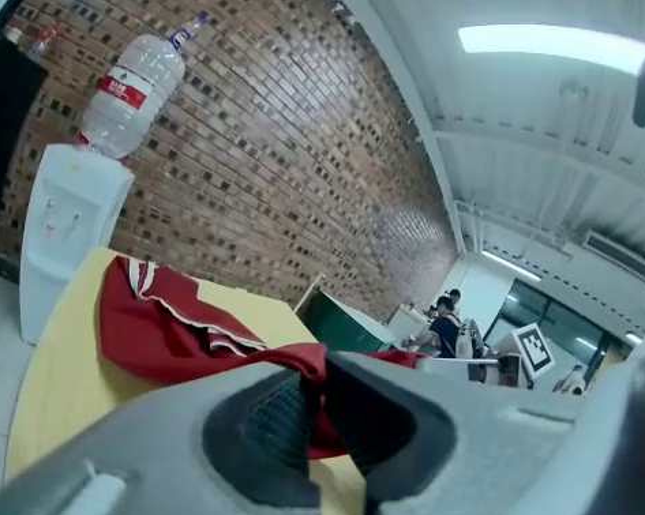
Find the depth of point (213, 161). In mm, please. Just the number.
951
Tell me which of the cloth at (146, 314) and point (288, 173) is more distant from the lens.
point (288, 173)
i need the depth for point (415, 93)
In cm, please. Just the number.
154.1
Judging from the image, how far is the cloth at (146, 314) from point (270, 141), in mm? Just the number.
1117
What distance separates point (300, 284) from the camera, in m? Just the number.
1.708
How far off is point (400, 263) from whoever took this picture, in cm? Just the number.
266.0
